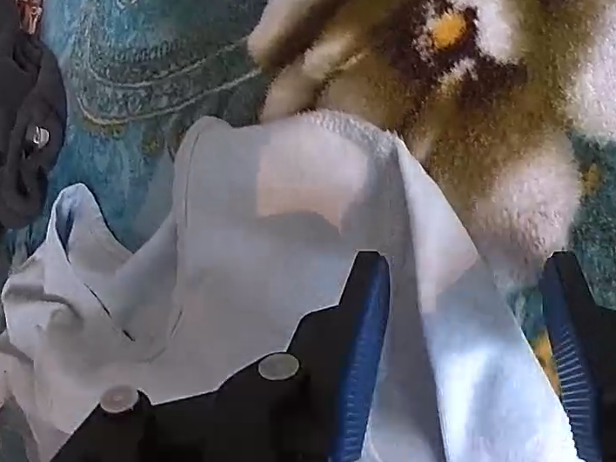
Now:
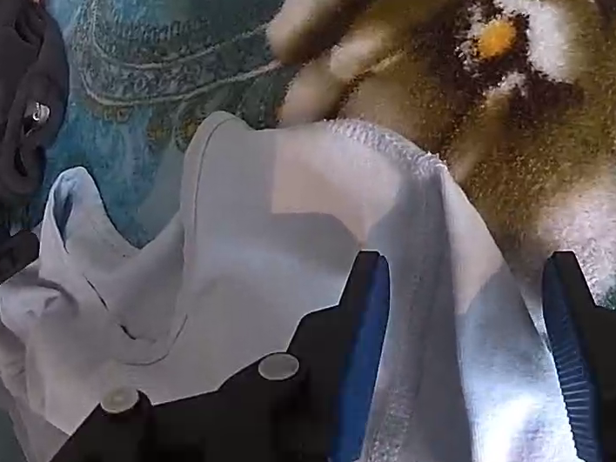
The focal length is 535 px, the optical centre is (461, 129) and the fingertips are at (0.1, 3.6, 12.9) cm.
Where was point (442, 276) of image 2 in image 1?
[408, 246]
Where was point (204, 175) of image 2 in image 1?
[192, 176]
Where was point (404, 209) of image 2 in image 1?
[374, 191]
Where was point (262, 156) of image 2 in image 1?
[247, 157]
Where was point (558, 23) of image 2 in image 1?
[502, 12]
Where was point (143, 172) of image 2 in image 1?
[139, 183]
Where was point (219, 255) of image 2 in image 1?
[209, 249]
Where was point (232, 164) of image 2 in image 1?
[219, 165]
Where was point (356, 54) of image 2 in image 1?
[326, 55]
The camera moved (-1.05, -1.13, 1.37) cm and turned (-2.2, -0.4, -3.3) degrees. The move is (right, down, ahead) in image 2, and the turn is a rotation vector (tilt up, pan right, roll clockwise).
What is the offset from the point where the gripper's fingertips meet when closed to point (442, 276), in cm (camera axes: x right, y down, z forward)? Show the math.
In image 1: (408, 246)
Lens distortion: small
With the camera's turn undone = (408, 246) rotated by (2.2, 0.4, 3.3) degrees = (406, 221)
Shift in y = 221 − 276 = -55 px
Pixels from centre = 221 − 129 = 92 px
Depth = (focal length × move down − pixels from centre × move ahead) / shift = (535 × (-1.13) − 92 × 1.37) / (-55) = (-604.55 − 126.04) / (-55) = -730.59 / (-55) = 13.3 cm
Right of the camera = (x − centre x) × depth / focal length = (442 − 461) × 13.3 / 535 = -0.5 cm
Down from the camera = (y − centre y) × depth / focal length = (276 − 129) × 13.3 / 535 = 3.7 cm
Offset = (right, down, depth) − fingertips = (-0.5, 3.7, 13.3) − (0.1, 3.6, 12.9) = (-0.6, 0.1, 0.4) cm
Between the fingers? yes
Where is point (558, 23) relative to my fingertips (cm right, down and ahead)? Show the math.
In image 1: (502, 12)
Lens distortion: small
With the camera's turn undone = (502, 12) rotated by (2.2, 0.4, 3.3) degrees = (513, -7)
Shift in x = 513 − 558 = -45 px
Pixels from centre = 513 − 461 = 52 px
Depth = (focal length × move right − pixels from centre × move ahead) / shift = (535 × (-1.05) − 52 × 1.37) / (-45) = (-561.75 − 71.24) / (-45) = -632.99 / (-45) = 14.1 cm
Right of the camera = (x − centre x) × depth / focal length = (558 − 461) × 14.1 / 535 = 2.6 cm
Down from the camera = (y − centre y) × depth / focal length = (23 − 129) × 14.1 / 535 = -2.8 cm
Offset = (right, down, depth) − fingertips = (2.6, -2.8, 14.1) − (0.1, 3.6, 12.9) = (2.5, -6.4, 1.2) cm
Between the fingers? no
